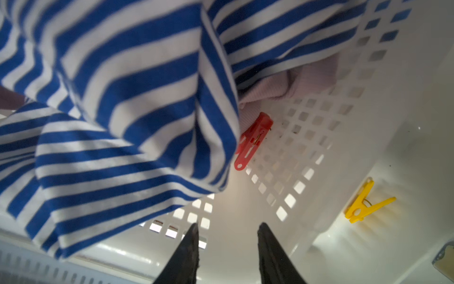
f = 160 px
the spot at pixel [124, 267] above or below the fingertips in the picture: below
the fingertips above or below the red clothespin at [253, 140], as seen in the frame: below
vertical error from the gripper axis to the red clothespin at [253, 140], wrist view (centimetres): 1.8 up
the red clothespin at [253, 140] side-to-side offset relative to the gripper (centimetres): 2.4 right
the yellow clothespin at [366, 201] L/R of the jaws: right
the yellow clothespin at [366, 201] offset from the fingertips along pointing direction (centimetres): 9.1
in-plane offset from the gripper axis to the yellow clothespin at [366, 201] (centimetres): 17.9 right / 7.1 down
